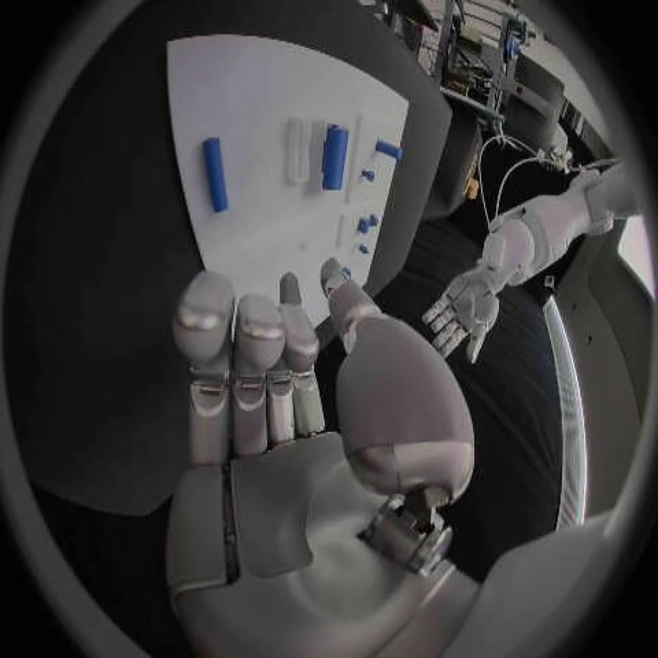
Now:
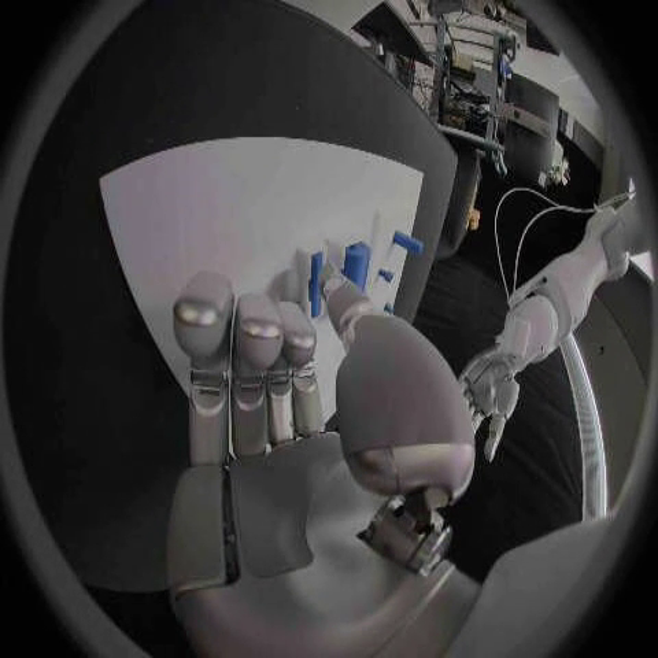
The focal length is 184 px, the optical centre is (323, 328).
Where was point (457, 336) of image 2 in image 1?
hidden
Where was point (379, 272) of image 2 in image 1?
[362, 172]
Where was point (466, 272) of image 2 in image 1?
[460, 240]
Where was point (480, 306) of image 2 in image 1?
hidden
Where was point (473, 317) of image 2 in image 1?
hidden
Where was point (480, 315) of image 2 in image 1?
hidden
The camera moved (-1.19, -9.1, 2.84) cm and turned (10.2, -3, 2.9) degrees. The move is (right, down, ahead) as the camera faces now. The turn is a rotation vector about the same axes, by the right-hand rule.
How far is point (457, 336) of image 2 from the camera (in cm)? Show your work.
Match in image 1: hidden, so can't triangulate
Depth by eye ≈ 133.1 cm
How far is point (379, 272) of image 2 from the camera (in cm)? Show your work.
Match in image 1: (362, 172)
Lens distortion: too large to triangulate
Depth by eye ≈ 24.8 cm
